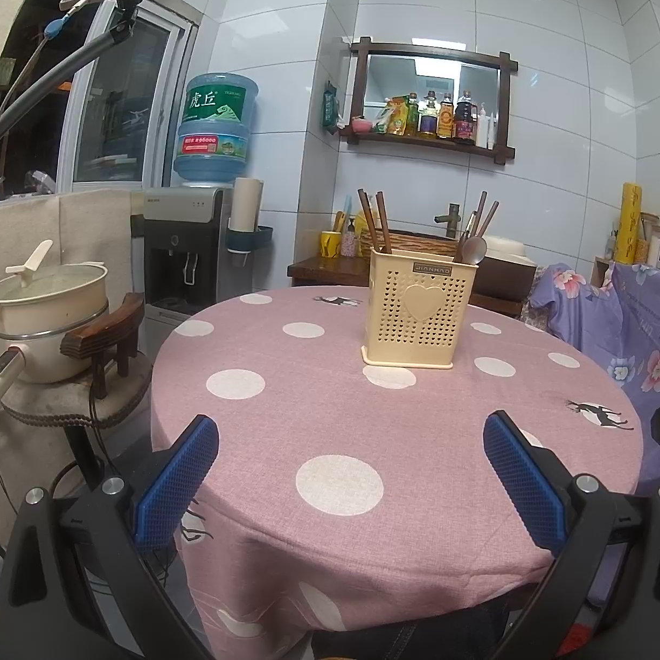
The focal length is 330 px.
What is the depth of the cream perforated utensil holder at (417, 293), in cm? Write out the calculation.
Real size ≈ 13.3 cm
Edges: (368, 305), (463, 315)
Size in the image = √((463 - 368)² + (315 - 305)²) = 96 px
Depth = focal length × real size / size in the image = 330 × 13.3 / 96 = 45.7 cm
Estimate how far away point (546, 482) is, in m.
0.066
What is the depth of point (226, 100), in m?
0.825
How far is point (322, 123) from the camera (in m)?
1.110
